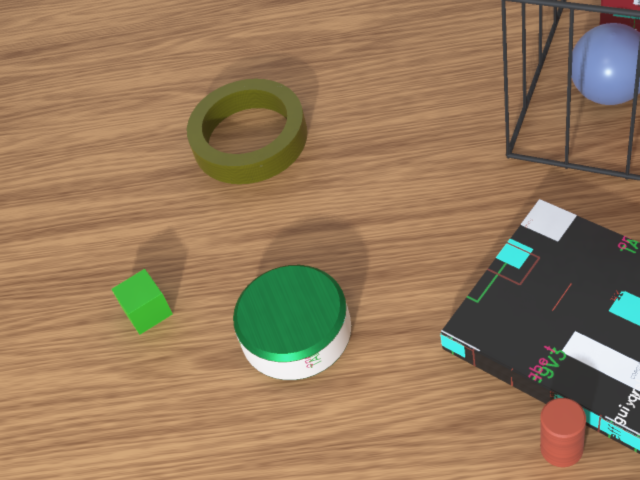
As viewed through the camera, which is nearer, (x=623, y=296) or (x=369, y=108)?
(x=623, y=296)

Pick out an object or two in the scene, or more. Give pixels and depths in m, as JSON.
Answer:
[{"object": "ball", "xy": [606, 63], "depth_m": 0.836}, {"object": "cylinder", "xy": [562, 432], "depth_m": 0.665}]

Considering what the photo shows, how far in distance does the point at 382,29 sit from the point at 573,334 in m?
0.385

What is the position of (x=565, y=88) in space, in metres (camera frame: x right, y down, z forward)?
(0.212, -0.131, 0.904)

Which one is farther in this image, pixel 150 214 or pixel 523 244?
pixel 150 214

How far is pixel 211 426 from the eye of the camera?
2.499ft

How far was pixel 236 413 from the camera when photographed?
0.765 metres

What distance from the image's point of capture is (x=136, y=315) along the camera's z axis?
2.636 feet

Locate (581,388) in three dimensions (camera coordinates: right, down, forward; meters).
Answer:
(0.176, 0.100, 0.706)

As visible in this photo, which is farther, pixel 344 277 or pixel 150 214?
pixel 150 214

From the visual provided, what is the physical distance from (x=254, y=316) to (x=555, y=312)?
217 millimetres

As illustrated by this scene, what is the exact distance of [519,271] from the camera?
2.529 feet

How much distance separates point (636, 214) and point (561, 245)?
0.078 metres

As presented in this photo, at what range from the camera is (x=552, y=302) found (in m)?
0.750

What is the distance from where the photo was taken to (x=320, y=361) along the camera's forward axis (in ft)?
2.489

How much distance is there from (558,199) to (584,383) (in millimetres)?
180

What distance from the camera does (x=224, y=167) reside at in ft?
2.900

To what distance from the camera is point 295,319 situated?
30.06 inches
